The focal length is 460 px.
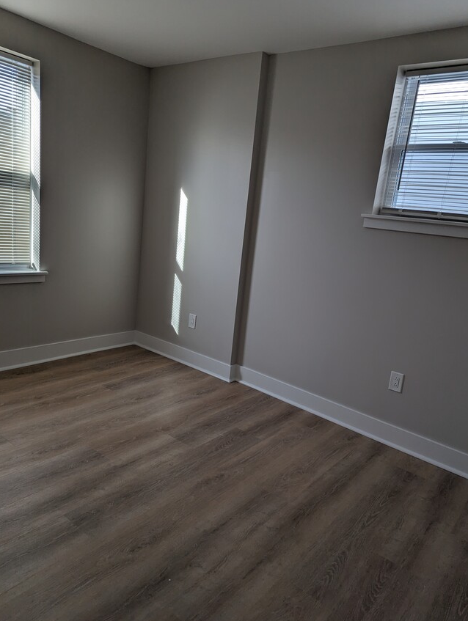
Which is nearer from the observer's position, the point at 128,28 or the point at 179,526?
the point at 179,526

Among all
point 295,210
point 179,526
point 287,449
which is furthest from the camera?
point 295,210

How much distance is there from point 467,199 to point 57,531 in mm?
2544

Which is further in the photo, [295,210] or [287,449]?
[295,210]

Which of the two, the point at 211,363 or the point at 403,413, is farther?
the point at 211,363

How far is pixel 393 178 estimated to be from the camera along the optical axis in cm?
275

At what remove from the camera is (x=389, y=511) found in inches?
85.8

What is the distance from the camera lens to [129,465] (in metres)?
2.31

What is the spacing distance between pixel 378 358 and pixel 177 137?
232cm

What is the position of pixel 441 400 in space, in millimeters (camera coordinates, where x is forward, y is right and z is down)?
(2623, 1179, 513)

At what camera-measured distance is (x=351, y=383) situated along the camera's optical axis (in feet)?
9.79

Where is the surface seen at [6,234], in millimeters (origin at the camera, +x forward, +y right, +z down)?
(3209, -1577, -530)

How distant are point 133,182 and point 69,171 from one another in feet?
2.03

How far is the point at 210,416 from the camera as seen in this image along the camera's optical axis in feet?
9.67

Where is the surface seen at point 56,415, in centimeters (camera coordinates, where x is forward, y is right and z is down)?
(275, -105, 62)

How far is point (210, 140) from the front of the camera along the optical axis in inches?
137

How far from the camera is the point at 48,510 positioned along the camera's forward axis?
1.93 metres

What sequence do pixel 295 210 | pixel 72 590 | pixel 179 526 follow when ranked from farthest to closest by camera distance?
pixel 295 210 → pixel 179 526 → pixel 72 590

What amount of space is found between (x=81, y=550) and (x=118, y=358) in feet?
7.12

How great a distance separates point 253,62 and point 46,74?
1.42 m

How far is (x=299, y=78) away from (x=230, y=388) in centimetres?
219

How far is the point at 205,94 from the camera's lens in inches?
136

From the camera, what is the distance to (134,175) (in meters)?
3.91
